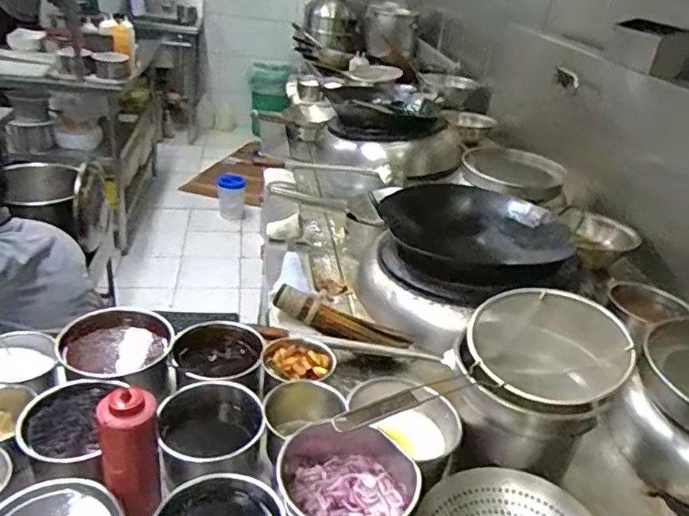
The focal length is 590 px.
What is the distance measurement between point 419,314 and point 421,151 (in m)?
1.003

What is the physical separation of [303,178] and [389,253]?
2.806 ft

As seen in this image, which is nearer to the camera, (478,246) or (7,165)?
(478,246)

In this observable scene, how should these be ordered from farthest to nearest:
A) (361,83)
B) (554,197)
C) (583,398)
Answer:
(361,83)
(554,197)
(583,398)

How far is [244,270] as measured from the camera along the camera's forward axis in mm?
2925

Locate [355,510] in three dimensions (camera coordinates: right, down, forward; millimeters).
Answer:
(15, 327, 764)

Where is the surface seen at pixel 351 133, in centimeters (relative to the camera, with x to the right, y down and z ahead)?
(2.7, -48.3, 227.9)

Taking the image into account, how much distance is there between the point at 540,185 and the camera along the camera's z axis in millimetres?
1811

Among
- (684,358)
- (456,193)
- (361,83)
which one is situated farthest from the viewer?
(361,83)

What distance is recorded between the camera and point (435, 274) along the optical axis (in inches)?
50.07

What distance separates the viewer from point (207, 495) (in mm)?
748

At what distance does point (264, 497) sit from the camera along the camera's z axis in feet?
2.453

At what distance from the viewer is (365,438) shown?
2.792ft

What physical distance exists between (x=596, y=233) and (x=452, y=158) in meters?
0.630

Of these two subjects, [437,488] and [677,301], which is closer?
[437,488]

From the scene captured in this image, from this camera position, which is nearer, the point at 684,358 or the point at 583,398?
the point at 583,398

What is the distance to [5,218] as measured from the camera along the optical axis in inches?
54.89

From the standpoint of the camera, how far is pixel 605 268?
165.1 cm

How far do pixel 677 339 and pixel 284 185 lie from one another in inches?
44.90

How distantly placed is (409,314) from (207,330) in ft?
1.441

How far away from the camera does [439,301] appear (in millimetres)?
1252

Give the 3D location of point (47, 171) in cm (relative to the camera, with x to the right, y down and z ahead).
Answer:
(-116.2, -33.8, 230.6)

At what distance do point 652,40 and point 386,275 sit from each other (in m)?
1.025
